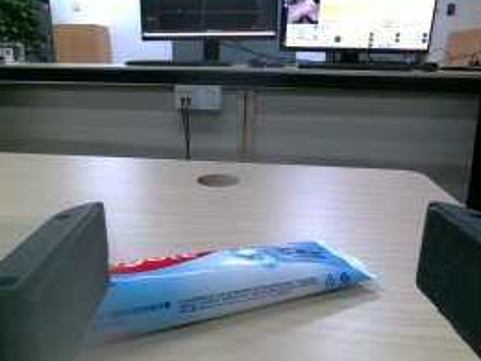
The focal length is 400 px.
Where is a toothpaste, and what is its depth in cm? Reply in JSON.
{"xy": [178, 289], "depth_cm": 20.2}
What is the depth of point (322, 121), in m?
1.431
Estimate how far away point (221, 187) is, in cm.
43.4
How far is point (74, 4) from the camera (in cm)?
281.7
